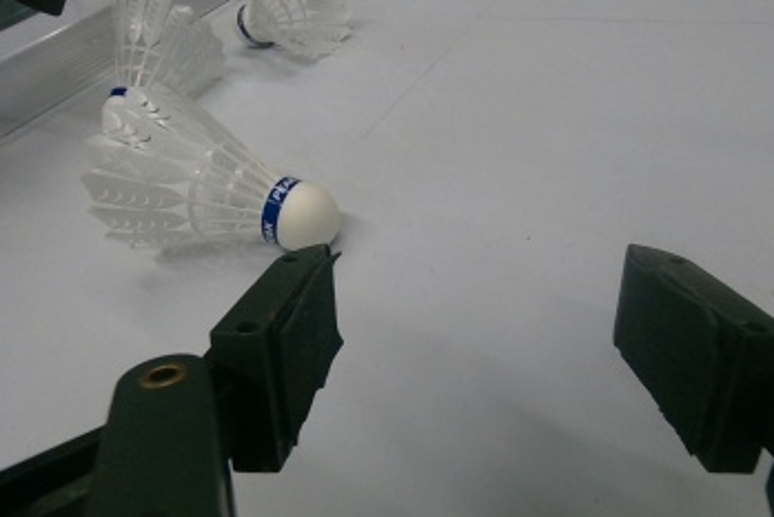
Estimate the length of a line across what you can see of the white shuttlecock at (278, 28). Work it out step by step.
Physical size ≈ 7.1 cm
Edge pixels: (238, 28), (347, 28)
Size in pixels = 347 - 238 = 109 px
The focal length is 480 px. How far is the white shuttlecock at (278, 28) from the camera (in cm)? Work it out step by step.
Depth = focal length · physical size / size in pixels = 480 · 7.1 / 109 = 31.3 cm
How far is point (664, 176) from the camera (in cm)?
17.8
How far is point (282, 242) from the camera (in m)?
0.170
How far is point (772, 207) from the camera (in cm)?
15.9
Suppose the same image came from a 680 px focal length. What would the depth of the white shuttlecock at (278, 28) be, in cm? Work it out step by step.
Depth = focal length · physical size / size in pixels = 680 · 7.1 / 109 = 44.3 cm
